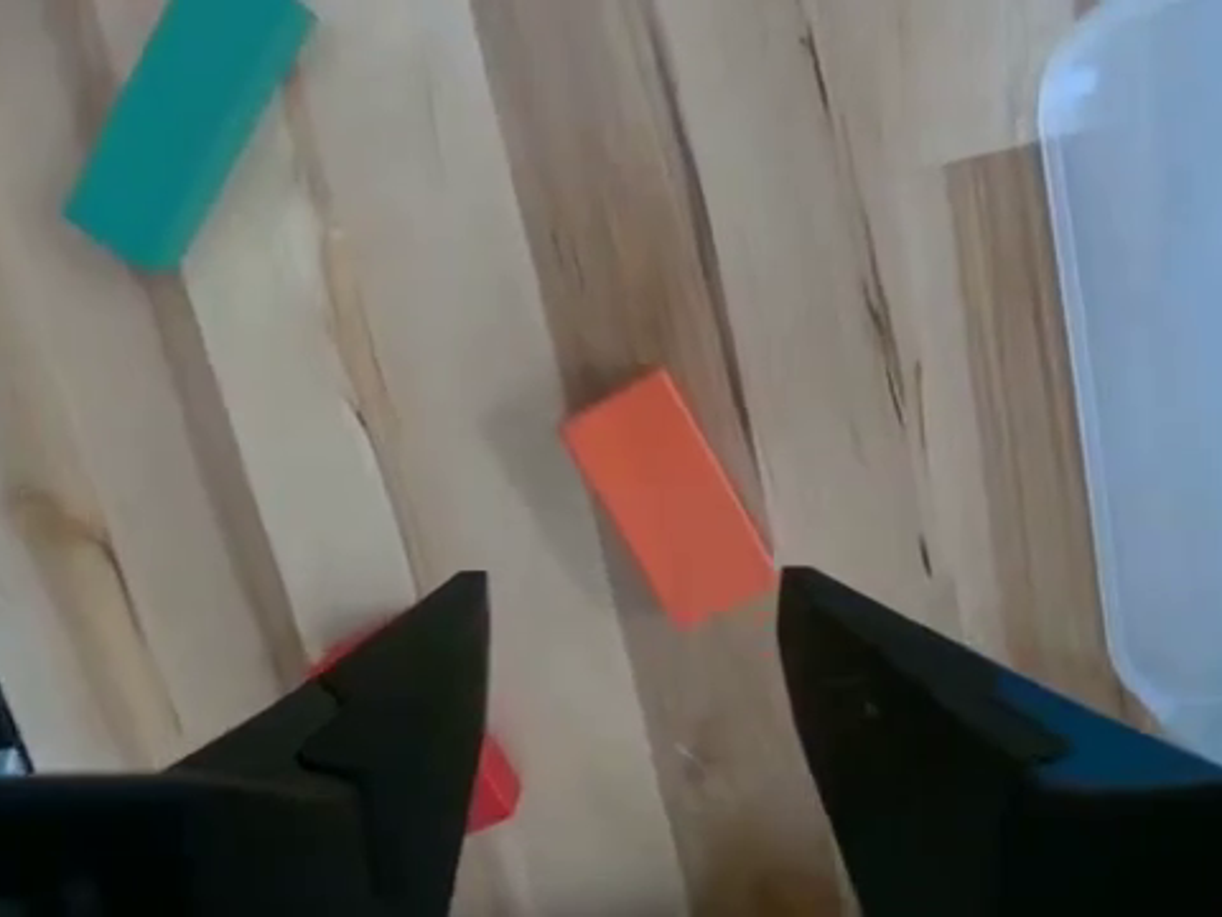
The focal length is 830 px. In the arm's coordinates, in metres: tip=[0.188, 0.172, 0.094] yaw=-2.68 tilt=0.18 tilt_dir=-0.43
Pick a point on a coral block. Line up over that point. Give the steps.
Coral block: at (670, 492)
Spot straight below the gripper: (656, 452)
Offset right in the picture: about 0.004 m
Offset up in the picture: about -0.010 m
Picture right, in the arm's axes = (cos(yaw), sin(yaw)) = (cos(-2.68), sin(-2.68)) = (-0.895, -0.445)
Picture up, in the arm's axes = (-sin(yaw), cos(yaw)) = (0.445, -0.895)
Move = offset right * picture right + offset up * picture up = 0.004 * (-0.895, -0.445) + (-0.010) * (0.445, -0.895) = (-0.008, 0.007) m
Goal = tip + move = (0.188, 0.172) + (-0.008, 0.007) = (0.180, 0.179) m
Distance to move = sqrt((-0.008)^2 + 0.007^2) = 0.011 m
Lined up before moving (within 0.02 m)? 0.011 < 0.02, so yes
